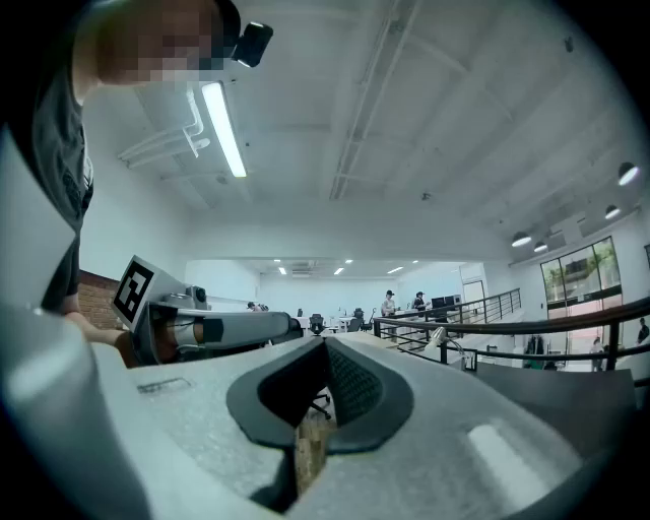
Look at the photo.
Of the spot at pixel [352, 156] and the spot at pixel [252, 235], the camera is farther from the spot at pixel [252, 235].
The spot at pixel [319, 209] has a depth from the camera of 2.94 m.
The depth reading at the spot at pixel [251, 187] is 2.51 m.
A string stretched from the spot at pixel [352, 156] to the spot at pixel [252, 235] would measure 2.19 m.
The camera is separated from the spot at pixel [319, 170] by 2.38 m.
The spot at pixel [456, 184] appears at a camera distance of 2.62 m.
